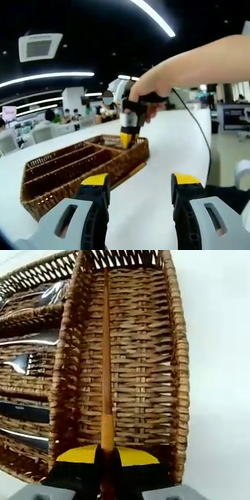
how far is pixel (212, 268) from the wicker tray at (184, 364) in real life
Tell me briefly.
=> Between the wicker tray at (184, 364) and pixel (212, 268), the distance is 17.3 centimeters.
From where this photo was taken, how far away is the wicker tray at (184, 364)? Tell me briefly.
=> The depth of the wicker tray at (184, 364) is 10.4 centimeters.
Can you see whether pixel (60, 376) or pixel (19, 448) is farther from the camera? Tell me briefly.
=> Between pixel (60, 376) and pixel (19, 448), the object deeper in the scene is pixel (19, 448).
